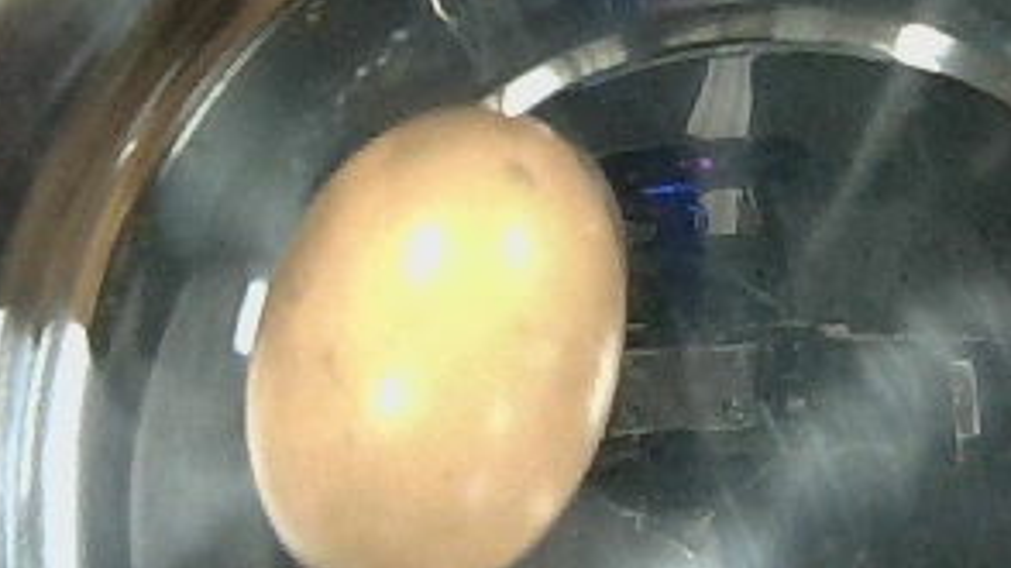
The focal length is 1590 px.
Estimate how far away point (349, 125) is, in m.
0.21
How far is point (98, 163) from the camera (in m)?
0.19
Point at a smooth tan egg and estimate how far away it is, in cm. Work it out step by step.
Position in the image: (435, 370)
Endpoints: (261, 314), (611, 402)
Size in the image = √((611 − 261)² + (402 − 314)²) = 361 px
Real size ≈ 4.2 cm
Depth = focal length × real size / size in the image = 1590 × 4.2 / 361 = 18.5 cm
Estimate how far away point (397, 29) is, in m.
0.20
